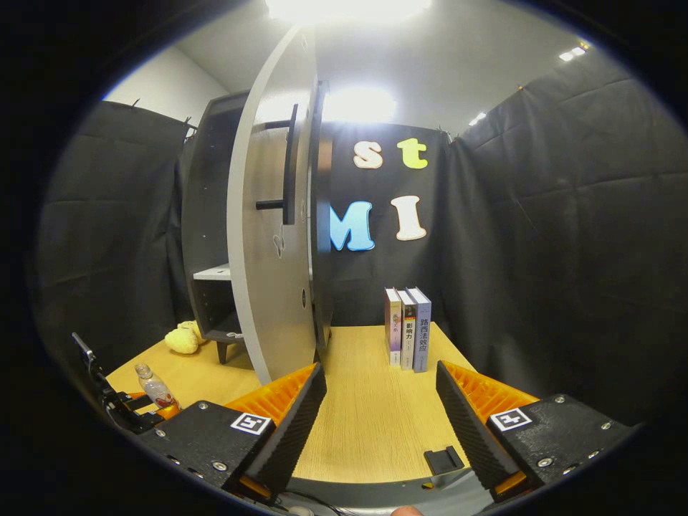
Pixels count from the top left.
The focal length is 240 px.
So how far is the door located at column 261, row 251 from the spot at column 403, row 357, in cm? Leave out the unit.
=> 54.5
Work out how far the spot at column 405, row 252 is from the spot at column 361, row 119. Measure in cm. Leave out the unit.
=> 105.9
How far away does the door located at column 261, row 251 sit from the point where this was shot, in cm? Leave out the unit.
=> 21.6
How far is the spot at column 361, row 119 from me, looking through this camera, in cm? Leave out the unit.
=> 126.7
Need to know the nearer one: the spot at column 405, row 252 or the spot at column 403, row 357.
=> spot at column 403, row 357
Distance from camera: which is greater, the spot at column 464, row 200 or the spot at column 320, row 257?
=> spot at column 464, row 200
